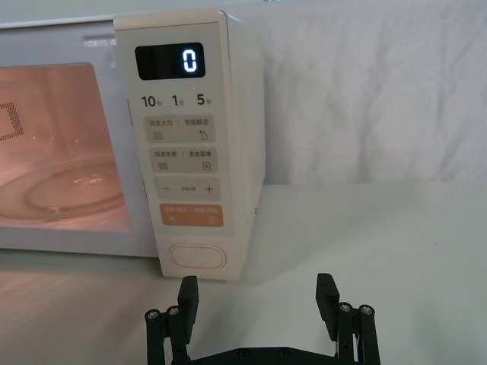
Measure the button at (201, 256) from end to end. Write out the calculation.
Real size ≈ 5.5 cm
Edges: (171, 256), (226, 256)
Apparent size = 226 - 171 = 55 px
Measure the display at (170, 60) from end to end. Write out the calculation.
Real size ≈ 5.2 cm
Edges: (136, 63), (204, 59)
Apparent size = √((204 - 136)² + (63 - 59)²) = 68 px
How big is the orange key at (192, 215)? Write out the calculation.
Real size ≈ 5.7 cm
Edges: (161, 215), (222, 215)
Apparent size = 222 - 161 = 61 px
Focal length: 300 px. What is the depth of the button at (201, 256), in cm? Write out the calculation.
Distance = focal length · real size / apparent size = 300 · 5.5 / 55 = 30.0 cm
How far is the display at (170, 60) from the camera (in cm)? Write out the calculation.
Distance = focal length · real size / apparent size = 300 · 5.2 / 68 = 22.9 cm
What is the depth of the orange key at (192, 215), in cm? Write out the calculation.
Distance = focal length · real size / apparent size = 300 · 5.7 / 61 = 28.0 cm
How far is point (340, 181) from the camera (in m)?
0.599
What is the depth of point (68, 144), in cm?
56.4
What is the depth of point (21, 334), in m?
0.264
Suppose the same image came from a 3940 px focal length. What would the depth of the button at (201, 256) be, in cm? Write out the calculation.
Distance = focal length · real size / apparent size = 3940 · 5.5 / 55 = 394.0 cm
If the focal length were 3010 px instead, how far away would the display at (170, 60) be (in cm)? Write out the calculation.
Distance = focal length · real size / apparent size = 3010 · 5.2 / 68 = 230.2 cm
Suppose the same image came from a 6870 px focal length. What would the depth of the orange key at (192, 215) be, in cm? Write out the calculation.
Distance = focal length · real size / apparent size = 6870 · 5.7 / 61 = 642.0 cm
